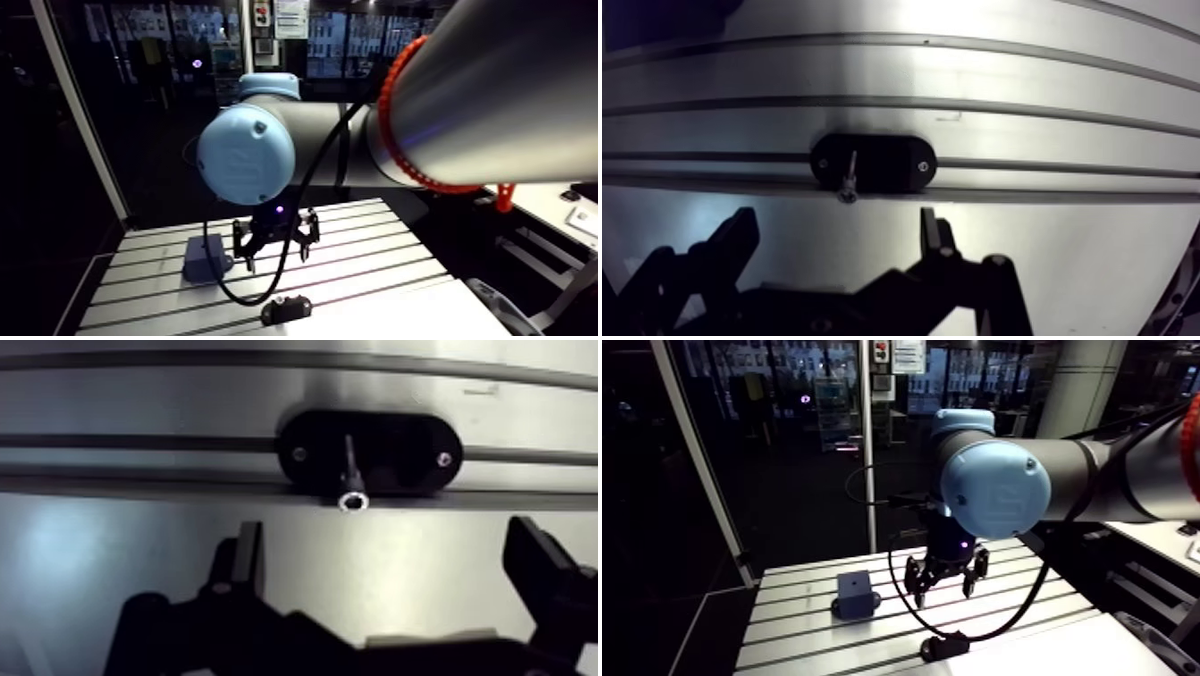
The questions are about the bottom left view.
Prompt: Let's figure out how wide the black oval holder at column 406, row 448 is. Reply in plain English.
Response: roughly 47 millimeters

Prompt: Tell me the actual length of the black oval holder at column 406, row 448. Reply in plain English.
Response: 106 millimeters, roughly.

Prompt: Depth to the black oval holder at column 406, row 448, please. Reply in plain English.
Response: Close to 274 millimeters.

